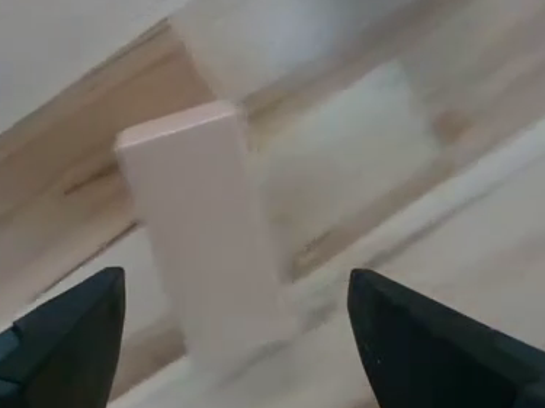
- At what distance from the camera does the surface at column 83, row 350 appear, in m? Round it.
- 0.07m
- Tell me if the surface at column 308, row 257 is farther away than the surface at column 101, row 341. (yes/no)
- Yes
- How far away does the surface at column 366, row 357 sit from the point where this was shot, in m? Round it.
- 0.10m
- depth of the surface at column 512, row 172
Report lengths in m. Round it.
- 0.16m
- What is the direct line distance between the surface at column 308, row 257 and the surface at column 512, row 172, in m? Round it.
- 0.07m
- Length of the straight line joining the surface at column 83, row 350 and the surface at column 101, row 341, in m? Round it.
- 0.01m
